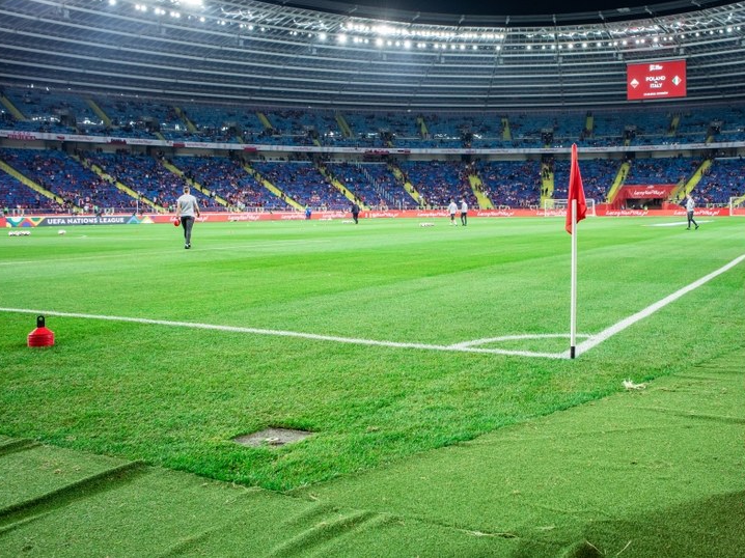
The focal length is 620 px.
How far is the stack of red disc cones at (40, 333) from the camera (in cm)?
599.6
